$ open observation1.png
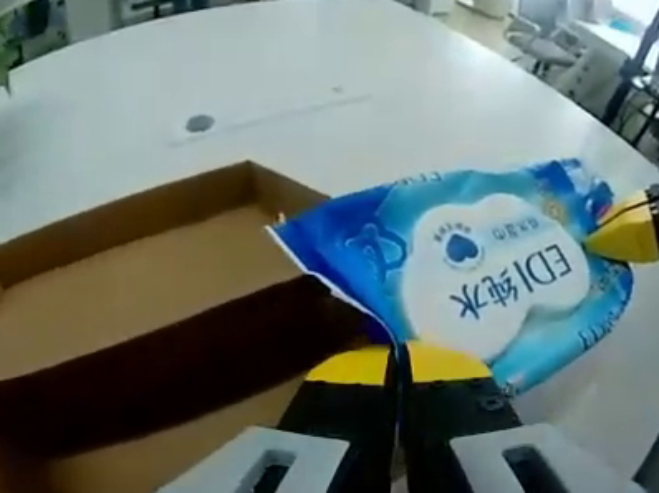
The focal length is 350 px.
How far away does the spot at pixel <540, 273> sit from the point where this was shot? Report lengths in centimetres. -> 14.2
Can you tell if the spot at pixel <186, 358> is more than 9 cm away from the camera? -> yes
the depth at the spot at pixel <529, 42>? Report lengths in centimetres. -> 185.2
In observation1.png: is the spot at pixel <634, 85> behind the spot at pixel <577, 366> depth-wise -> yes
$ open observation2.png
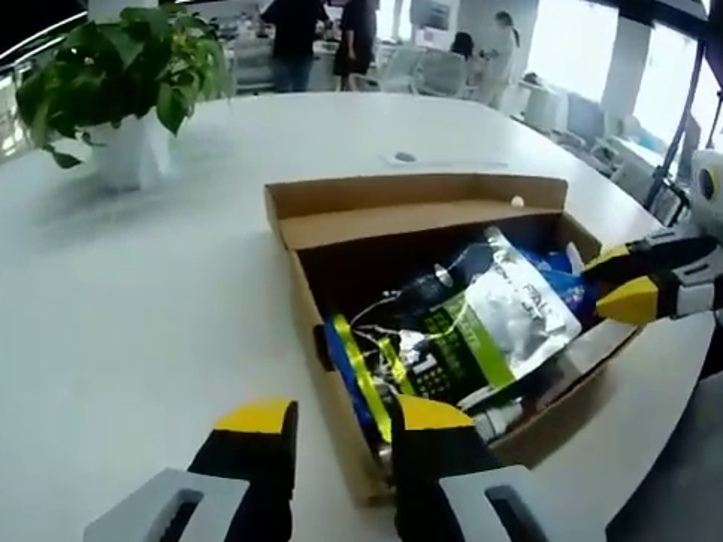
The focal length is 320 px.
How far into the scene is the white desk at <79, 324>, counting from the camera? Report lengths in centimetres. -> 22.2
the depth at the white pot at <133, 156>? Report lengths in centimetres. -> 36.9
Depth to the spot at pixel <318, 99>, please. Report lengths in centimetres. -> 86.2
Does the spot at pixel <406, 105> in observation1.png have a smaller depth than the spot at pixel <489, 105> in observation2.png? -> yes
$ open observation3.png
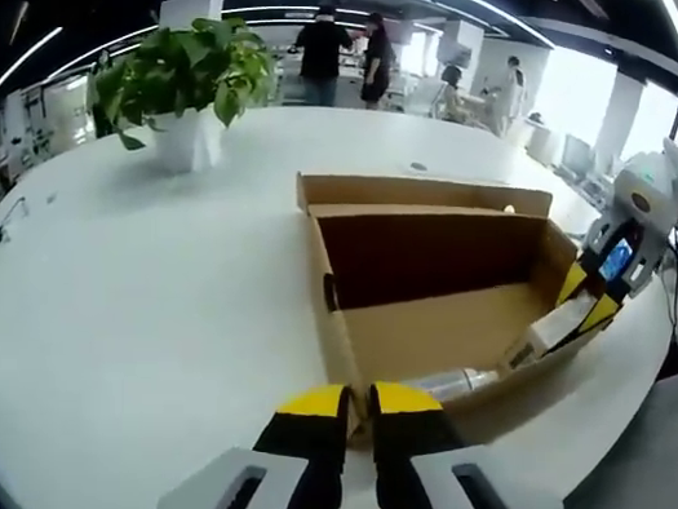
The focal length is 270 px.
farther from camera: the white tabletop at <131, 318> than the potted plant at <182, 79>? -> no
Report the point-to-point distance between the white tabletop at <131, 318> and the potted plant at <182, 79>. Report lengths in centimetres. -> 35.1
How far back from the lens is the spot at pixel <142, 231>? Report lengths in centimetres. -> 32.0
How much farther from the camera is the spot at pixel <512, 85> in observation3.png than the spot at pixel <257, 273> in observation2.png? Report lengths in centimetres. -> 218.5
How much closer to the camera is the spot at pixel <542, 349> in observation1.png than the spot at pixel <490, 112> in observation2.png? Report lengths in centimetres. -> 91.3
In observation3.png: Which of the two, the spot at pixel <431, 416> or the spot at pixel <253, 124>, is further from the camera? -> spot at pixel <253, 124>
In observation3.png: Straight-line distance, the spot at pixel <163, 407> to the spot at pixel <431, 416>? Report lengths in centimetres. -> 20.6
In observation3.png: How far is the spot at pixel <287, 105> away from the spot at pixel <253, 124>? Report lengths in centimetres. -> 242.9
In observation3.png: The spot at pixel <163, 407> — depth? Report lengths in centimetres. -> 16.1
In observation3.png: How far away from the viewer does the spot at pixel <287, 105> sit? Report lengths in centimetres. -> 273.6
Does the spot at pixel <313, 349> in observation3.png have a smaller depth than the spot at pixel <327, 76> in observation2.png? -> yes
